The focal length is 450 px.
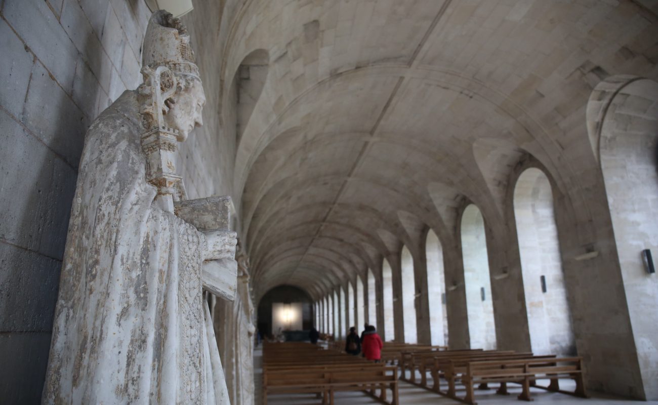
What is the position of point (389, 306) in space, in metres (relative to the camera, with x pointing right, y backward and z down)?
(3.25, -24.22, 5.54)

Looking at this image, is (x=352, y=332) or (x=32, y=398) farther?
(x=352, y=332)

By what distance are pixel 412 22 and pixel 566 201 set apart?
5.52 meters

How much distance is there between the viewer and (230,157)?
25.8ft

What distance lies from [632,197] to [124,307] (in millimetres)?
10487

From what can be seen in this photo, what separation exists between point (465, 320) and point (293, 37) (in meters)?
11.2

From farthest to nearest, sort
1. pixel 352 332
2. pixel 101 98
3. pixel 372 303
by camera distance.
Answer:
1. pixel 372 303
2. pixel 352 332
3. pixel 101 98

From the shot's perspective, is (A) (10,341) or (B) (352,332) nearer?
(A) (10,341)

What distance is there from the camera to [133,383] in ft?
4.37

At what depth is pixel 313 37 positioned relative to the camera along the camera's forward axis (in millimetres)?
8039

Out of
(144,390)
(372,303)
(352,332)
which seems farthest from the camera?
(372,303)

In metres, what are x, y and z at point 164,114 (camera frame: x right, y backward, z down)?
(-0.66, -1.83, -0.35)

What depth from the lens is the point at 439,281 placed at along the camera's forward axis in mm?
18469

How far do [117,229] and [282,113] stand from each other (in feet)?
26.9

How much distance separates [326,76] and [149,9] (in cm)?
695

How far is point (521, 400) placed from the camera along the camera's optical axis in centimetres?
838

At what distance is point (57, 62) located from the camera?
163 centimetres

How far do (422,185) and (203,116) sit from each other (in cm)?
1161

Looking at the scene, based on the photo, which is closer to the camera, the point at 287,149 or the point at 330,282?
the point at 287,149

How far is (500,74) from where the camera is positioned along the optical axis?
981 centimetres

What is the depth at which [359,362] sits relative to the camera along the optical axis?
8922 millimetres

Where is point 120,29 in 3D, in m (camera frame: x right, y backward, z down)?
(-1.05, -2.29, -0.87)

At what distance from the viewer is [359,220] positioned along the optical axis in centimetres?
2194
